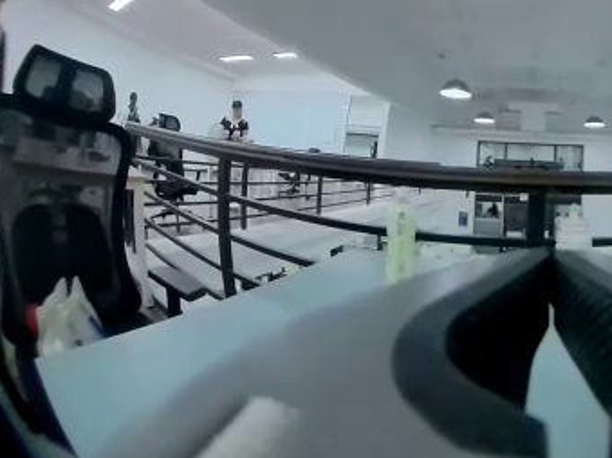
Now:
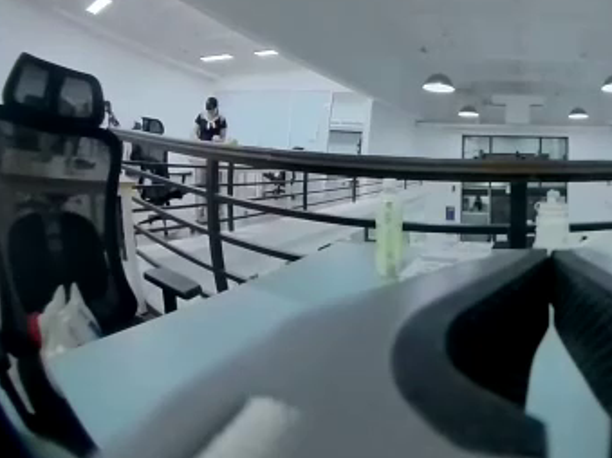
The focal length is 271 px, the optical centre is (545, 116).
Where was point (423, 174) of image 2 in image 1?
[438, 181]
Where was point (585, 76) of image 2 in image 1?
[602, 84]
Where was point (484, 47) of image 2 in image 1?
[501, 54]
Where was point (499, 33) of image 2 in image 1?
[516, 40]
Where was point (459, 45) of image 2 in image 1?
[476, 52]
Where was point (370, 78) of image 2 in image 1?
[388, 82]
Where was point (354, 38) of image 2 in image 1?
[373, 43]
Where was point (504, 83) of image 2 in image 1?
[520, 90]
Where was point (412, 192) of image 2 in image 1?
[426, 196]
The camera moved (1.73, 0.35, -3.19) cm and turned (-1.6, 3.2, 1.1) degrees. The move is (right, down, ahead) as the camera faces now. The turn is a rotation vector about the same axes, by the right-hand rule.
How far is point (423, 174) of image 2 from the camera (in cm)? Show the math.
Match in image 1: (438, 181)
Lens distortion: too large to triangulate
Depth by eye ~ 84.9 cm
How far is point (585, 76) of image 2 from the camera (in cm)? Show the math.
Match in image 1: (602, 84)
Lens distortion: small
Corrected for the turn = (602, 84) rotated by (1.6, -3.2, -1.1) degrees = (586, 76)
Parallax in x = 586 - 585 = 1 px, too small to triangulate
Depth by eye ~ 655.1 cm
